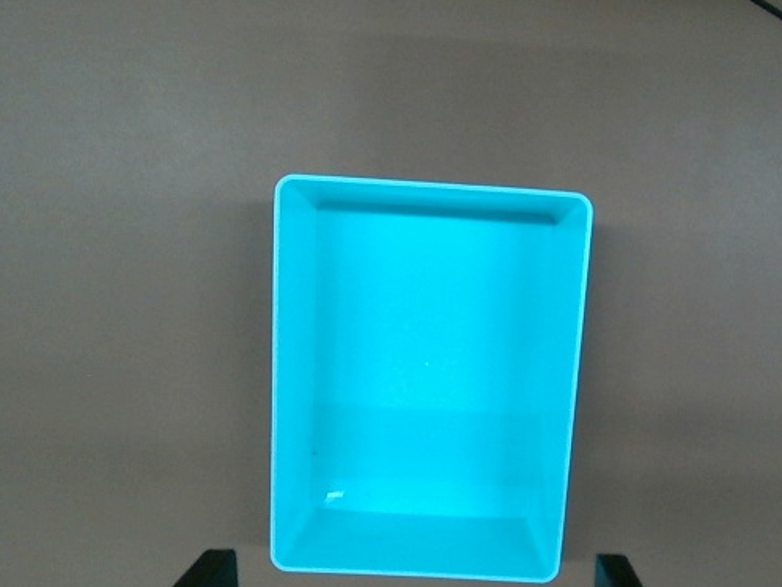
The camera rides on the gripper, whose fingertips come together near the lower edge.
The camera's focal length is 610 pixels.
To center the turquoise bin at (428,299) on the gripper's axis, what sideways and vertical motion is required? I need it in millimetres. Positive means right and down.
[-15, -56]
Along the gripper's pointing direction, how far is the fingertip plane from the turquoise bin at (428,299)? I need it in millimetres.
396
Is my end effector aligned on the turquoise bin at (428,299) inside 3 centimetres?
No
